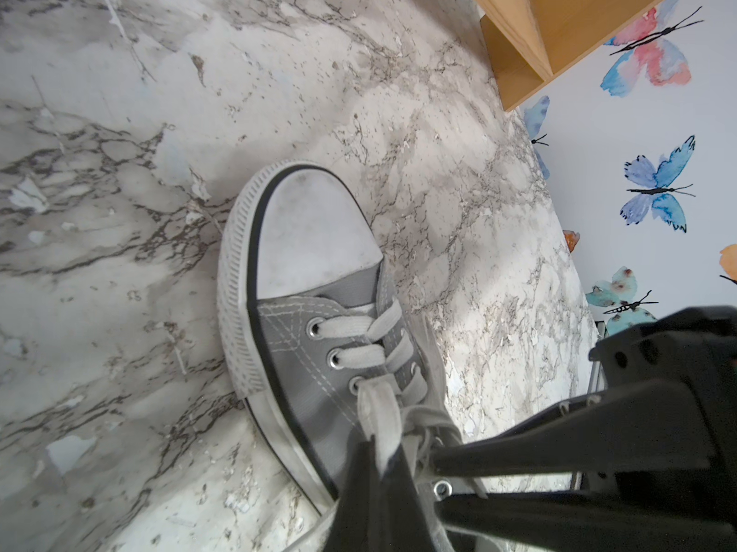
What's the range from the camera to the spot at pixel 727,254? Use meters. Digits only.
0.486
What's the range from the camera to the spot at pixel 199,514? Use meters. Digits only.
0.118
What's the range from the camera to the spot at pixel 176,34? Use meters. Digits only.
0.155
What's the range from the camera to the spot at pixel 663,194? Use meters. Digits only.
0.512
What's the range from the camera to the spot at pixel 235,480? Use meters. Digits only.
0.129
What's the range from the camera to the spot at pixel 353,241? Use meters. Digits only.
0.143
